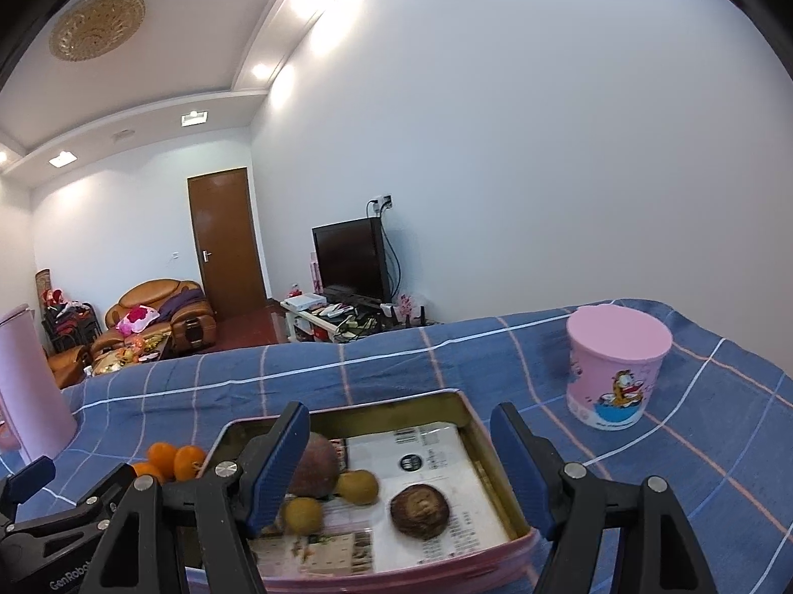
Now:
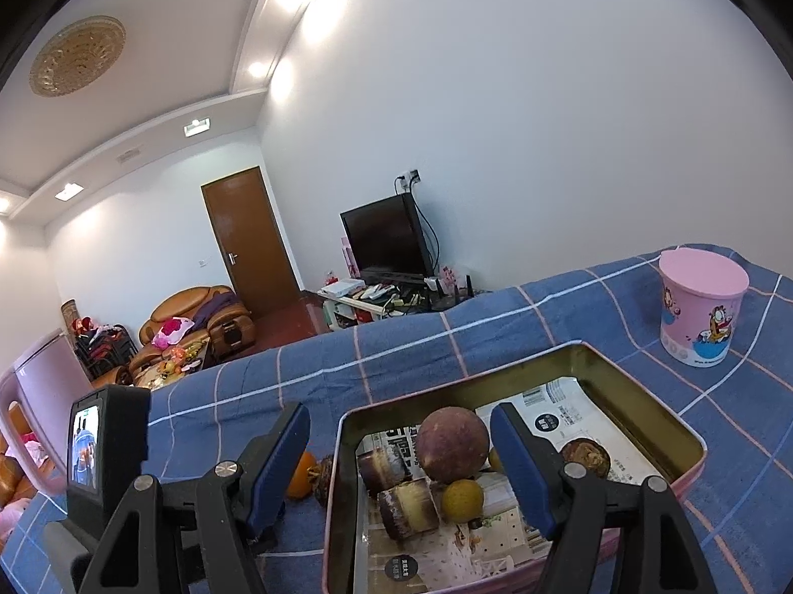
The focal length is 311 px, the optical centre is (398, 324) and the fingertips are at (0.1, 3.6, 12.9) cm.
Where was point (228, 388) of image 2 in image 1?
[156, 383]
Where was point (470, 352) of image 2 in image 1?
[357, 385]
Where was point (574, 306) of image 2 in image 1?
[472, 353]
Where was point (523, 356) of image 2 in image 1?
[397, 396]
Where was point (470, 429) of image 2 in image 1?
[316, 454]
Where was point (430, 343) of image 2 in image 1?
[323, 371]
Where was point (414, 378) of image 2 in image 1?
[304, 401]
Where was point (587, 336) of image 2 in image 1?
[480, 384]
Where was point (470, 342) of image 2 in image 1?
[359, 376]
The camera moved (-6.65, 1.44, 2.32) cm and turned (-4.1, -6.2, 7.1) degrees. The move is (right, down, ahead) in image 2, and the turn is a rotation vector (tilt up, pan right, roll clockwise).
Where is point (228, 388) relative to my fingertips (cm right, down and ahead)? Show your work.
Same point in image 1: (156, 383)
Lens distortion: too large to triangulate
Estimated depth: about 30.7 cm
Right of the camera: about -19.0 cm
Down from the camera: about 7.2 cm
From the fingertips = (right, down, depth) - fingertips = (-19.0, 7.2, 30.7) - (0.1, 3.6, 12.9) = (-19.1, 3.6, 17.8) cm
Is that point where the fingertips would close? no
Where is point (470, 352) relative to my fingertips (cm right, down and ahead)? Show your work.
Same point in image 1: (357, 385)
Lens distortion: small
Without the rotation = (357, 385) rotated by (4.1, 6.2, -7.1) degrees = (397, 364)
Disparity in x = 397 - 470 = -73 px
Pixels from centre = 397 - 398 = -1 px
Depth = (focal length * move right - pixels from centre * move ahead) / disparity = (311 * (-6.65) - (-1) * 2.32) / (-73) = (-2068.15 - (-2.32)) / (-73) = -2065.83 / (-73) = 28.3 cm
Right of the camera: about 6.8 cm
Down from the camera: about 2.6 cm
From the fingertips = (right, down, depth) - fingertips = (6.8, 2.6, 28.3) - (0.1, 3.6, 12.9) = (6.7, -1.0, 15.4) cm
Is that point where the fingertips would close? no
